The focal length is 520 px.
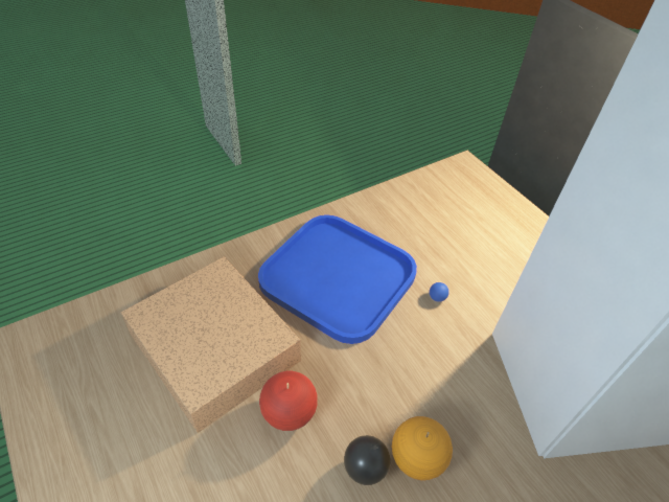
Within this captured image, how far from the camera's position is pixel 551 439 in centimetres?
63.8

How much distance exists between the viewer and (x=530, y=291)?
2.191 ft

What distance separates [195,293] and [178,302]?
0.03 meters

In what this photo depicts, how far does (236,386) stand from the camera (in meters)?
0.67

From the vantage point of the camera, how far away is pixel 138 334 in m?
0.70

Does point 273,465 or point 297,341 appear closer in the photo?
point 273,465

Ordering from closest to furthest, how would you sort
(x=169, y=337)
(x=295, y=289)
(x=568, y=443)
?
(x=568, y=443)
(x=169, y=337)
(x=295, y=289)

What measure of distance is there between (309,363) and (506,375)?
0.28m

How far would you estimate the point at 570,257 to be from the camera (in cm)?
57.3

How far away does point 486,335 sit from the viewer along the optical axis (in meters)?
0.80

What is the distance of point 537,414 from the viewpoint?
66.8cm

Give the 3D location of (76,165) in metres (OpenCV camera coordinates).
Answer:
(-1.165, -0.385, 2.340)

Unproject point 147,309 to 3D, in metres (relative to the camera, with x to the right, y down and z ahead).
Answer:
(-0.263, 0.082, 0.730)

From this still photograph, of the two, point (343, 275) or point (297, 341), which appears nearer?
point (297, 341)

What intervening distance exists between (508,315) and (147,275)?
1.852ft

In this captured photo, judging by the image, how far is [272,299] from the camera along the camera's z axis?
81.7cm

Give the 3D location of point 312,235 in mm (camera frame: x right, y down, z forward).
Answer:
(-40, -27, 915)

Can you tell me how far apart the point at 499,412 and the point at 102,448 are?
523 mm

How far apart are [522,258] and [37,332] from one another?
0.79 meters

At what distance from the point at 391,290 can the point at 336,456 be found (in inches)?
11.16

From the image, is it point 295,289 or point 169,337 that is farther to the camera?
point 295,289

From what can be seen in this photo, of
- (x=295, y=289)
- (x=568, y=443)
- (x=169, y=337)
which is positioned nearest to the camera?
(x=568, y=443)

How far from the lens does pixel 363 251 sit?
0.90 metres
